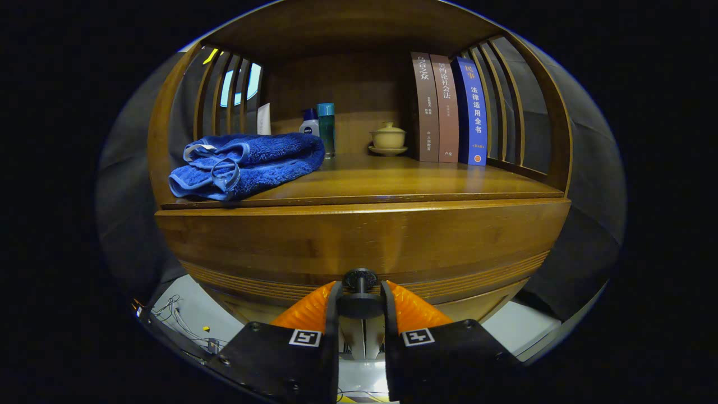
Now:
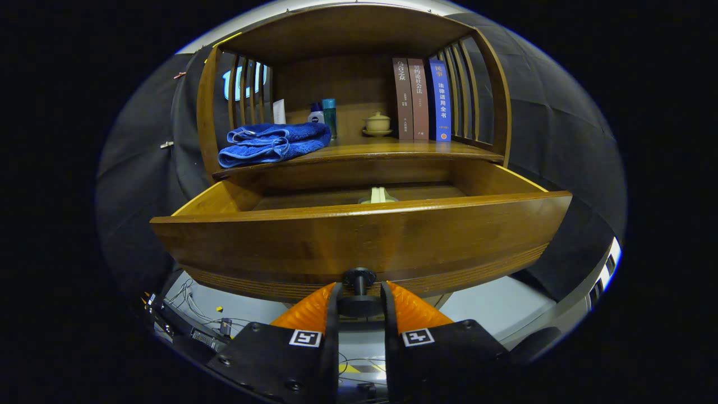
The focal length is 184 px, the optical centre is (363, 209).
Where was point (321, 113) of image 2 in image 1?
[315, 122]
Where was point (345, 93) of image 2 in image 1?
[349, 99]
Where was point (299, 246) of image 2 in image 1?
moved
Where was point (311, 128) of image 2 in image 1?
[291, 142]
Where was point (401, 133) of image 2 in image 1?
[423, 152]
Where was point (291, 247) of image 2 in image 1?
moved
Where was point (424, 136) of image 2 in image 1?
[453, 158]
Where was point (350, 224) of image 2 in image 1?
moved
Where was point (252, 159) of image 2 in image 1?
[197, 190]
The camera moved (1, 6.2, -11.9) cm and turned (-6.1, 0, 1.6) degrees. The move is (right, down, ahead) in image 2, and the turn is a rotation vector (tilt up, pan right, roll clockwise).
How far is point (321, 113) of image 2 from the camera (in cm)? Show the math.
Match in image 1: (315, 122)
Lens distortion: too large to triangulate
Estimated depth ≈ 44.3 cm
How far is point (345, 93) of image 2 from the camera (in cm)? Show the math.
Match in image 1: (349, 99)
Lens distortion: too large to triangulate
Estimated depth ≈ 45.8 cm
